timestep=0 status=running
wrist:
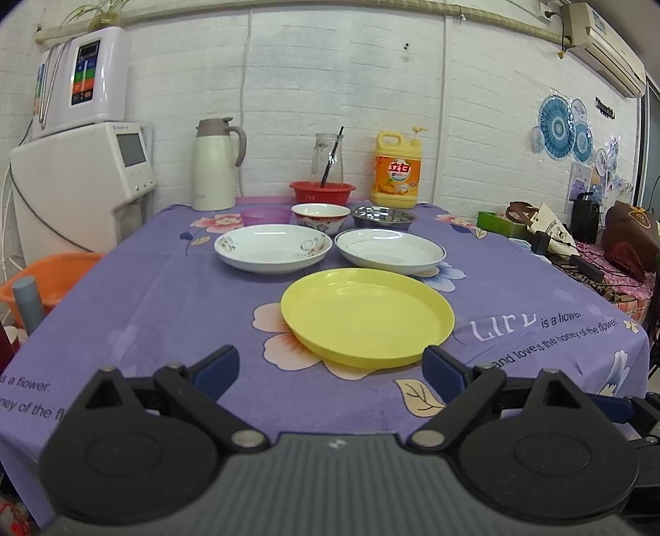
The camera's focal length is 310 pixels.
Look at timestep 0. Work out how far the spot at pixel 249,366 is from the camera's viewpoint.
Approximately 24.8 cm.
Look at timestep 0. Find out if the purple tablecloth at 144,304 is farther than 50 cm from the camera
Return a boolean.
False
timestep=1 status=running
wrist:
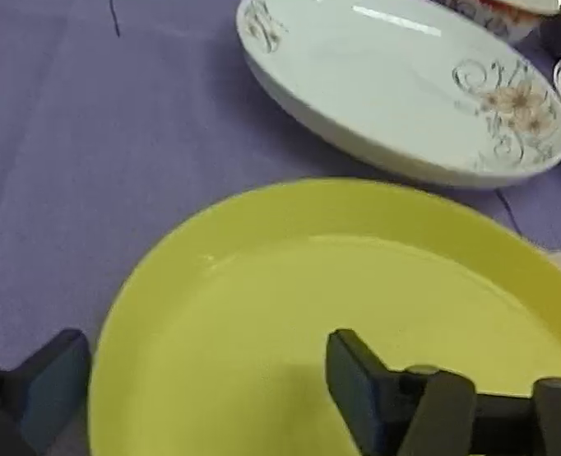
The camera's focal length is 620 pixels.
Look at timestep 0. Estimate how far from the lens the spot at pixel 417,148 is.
Approximately 86.9 cm.
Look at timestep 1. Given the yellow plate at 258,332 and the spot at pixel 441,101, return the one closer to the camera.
The yellow plate at 258,332.
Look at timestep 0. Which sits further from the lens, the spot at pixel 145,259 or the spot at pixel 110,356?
The spot at pixel 145,259.
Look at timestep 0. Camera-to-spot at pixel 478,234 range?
Approximately 67.7 cm.
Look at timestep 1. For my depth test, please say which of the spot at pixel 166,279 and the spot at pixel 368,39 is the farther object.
The spot at pixel 368,39.
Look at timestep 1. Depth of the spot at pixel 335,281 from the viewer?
Approximately 19.7 cm.
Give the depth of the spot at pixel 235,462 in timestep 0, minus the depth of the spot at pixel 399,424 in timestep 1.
-6.2 cm.
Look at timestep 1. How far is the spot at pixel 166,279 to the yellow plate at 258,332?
Approximately 3.0 cm.
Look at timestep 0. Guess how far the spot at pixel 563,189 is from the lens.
Approximately 119.6 cm.
